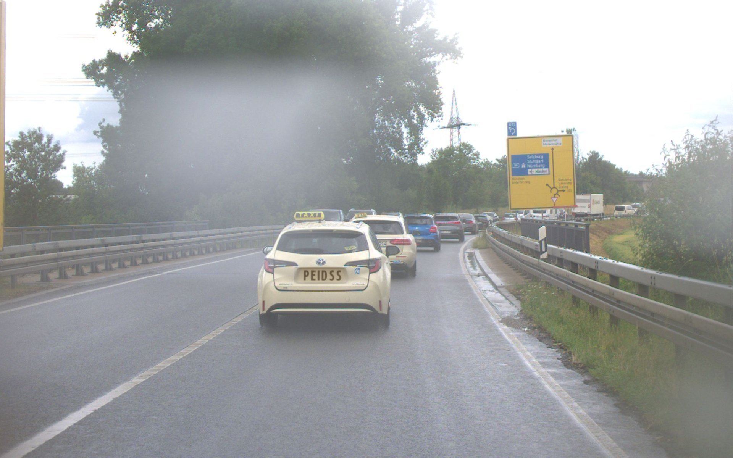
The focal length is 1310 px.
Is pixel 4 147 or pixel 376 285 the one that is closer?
pixel 4 147

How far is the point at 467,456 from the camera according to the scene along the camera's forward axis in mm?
8421

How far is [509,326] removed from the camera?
18.4m

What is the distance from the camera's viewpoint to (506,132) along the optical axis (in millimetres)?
79963

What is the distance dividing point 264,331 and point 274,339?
501 millimetres

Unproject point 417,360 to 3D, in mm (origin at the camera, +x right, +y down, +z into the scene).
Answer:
(567, 1436, 13906)

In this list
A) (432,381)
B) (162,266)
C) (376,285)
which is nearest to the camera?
(432,381)

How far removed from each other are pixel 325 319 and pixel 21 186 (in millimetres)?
5866

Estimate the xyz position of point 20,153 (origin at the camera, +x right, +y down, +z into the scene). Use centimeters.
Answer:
(-306, -62, 1162)

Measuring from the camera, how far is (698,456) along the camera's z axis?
8123 millimetres

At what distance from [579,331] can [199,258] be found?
84.4 ft

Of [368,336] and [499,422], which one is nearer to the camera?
[499,422]

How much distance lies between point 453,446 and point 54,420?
3040mm

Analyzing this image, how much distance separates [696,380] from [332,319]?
6.08m

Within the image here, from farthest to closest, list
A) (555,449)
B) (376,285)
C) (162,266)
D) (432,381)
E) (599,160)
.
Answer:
(599,160) > (162,266) > (376,285) > (432,381) > (555,449)

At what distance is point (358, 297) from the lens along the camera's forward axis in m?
16.5

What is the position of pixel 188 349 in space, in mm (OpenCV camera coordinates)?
(-2031, 1427, 15084)

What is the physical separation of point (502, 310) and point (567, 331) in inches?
195

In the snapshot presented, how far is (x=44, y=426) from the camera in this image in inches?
377

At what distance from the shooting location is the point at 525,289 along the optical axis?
24.8m

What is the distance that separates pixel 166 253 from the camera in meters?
38.0

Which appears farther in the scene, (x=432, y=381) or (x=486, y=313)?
(x=486, y=313)

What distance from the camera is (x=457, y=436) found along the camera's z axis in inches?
364
